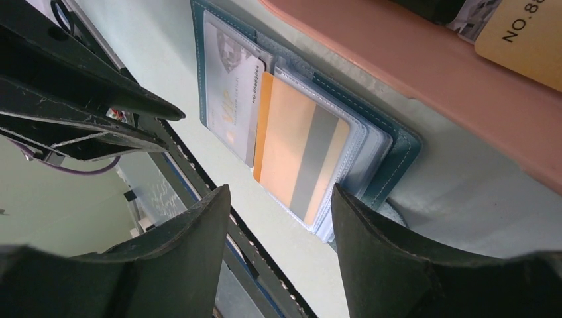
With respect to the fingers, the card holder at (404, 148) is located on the right.
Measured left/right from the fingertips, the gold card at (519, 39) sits 6 centimetres right.
